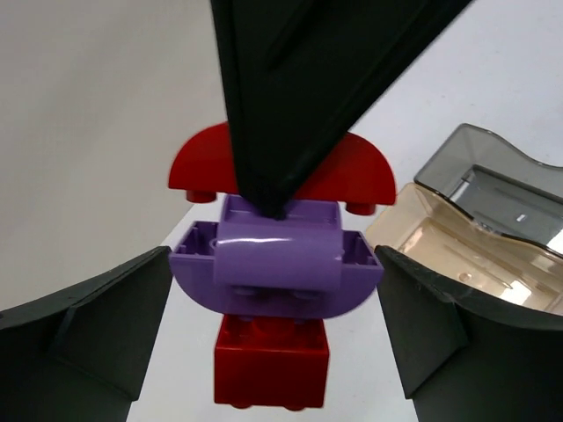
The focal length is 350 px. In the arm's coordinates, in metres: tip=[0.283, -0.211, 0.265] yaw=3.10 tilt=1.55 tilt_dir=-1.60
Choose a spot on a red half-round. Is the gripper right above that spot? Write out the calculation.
Red half-round: pixel (198, 166)
Going straight down, the gripper lands at: (429, 370)
Gap right in the picture ≈ 0.020 m (as if seen from straight overhead; perspective puts the point's pixel left of the landing spot)
Gap up in the picture ≈ -0.011 m (as if seen from straight overhead; perspective puts the point's pixel above the landing spot)
Picture right, in the arm's axes = (cos(yaw), sin(yaw)) = (cos(3.10), sin(3.10)) = (-0.999, 0.042)
Picture up, in the arm's axes = (-sin(yaw), cos(yaw)) = (-0.042, -0.999)
Move = gap right * picture right + gap up * picture up = 0.020 * (-0.999, 0.042) + (-0.011) * (-0.042, -0.999) = (-0.020, 0.012) m
New position = tip + move = (0.283, -0.211) + (-0.020, 0.012) = (0.263, -0.199) m
Length of the move = sqrt((-0.020)^2 + 0.012^2) = 0.023 m
Lined up (within 0.02 m)? 0.023 >= 0.02, so no
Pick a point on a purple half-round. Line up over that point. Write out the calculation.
Purple half-round: pixel (277, 268)
Going straight down, the gripper lands at: (429, 370)
Gap right in the picture ≈ 0.034 m (as if seen from straight overhead; perspective puts the point's pixel left of the landing spot)
Gap up in the picture ≈ -0.037 m (as if seen from straight overhead; perspective puts the point's pixel above the landing spot)
Picture right, in the arm's axes = (cos(yaw), sin(yaw)) = (cos(3.10), sin(3.10)) = (-0.999, 0.042)
Picture up, in the arm's axes = (-sin(yaw), cos(yaw)) = (-0.042, -0.999)
Move = gap right * picture right + gap up * picture up = 0.034 * (-0.999, 0.042) + (-0.037) * (-0.042, -0.999) = (-0.032, 0.038) m
New position = tip + move = (0.283, -0.211) + (-0.032, 0.038) = (0.251, -0.173) m
Length of the move = sqrt((-0.032)^2 + 0.038^2) = 0.050 m
Lined up before moving (within 0.02 m)? 0.050 >= 0.02, so no
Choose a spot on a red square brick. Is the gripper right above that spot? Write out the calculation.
Red square brick: pixel (271, 361)
Going straight down, the gripper lands at: (429, 370)
Gap right in the picture ≈ 0.017 m (as if seen from straight overhead; perspective puts the point's pixel left of the landing spot)
Gap up in the picture ≈ -0.052 m (as if seen from straight overhead; perspective puts the point's pixel above the landing spot)
Picture right, in the arm's axes = (cos(yaw), sin(yaw)) = (cos(3.10), sin(3.10)) = (-0.999, 0.042)
Picture up, in the arm's axes = (-sin(yaw), cos(yaw)) = (-0.042, -0.999)
Move = gap right * picture right + gap up * picture up = 0.017 * (-0.999, 0.042) + (-0.052) * (-0.042, -0.999) = (-0.015, 0.053) m
New position = tip + move = (0.283, -0.211) + (-0.015, 0.053) = (0.268, -0.158) m
Length of the move = sqrt((-0.015)^2 + 0.053^2) = 0.055 m
Lined up (within 0.02 m)? 0.055 >= 0.02, so no
